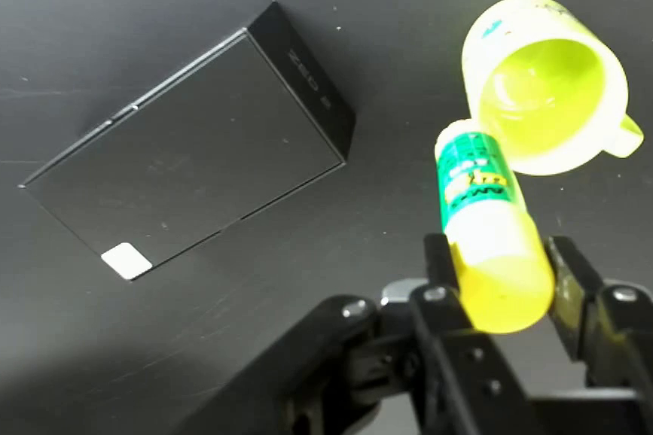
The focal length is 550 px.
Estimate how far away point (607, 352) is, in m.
0.12
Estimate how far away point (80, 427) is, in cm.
64.4
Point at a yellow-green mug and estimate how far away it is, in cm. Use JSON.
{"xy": [545, 98], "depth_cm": 39.1}
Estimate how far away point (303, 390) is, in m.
0.10
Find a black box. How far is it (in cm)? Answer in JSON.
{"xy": [195, 147], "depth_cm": 35.5}
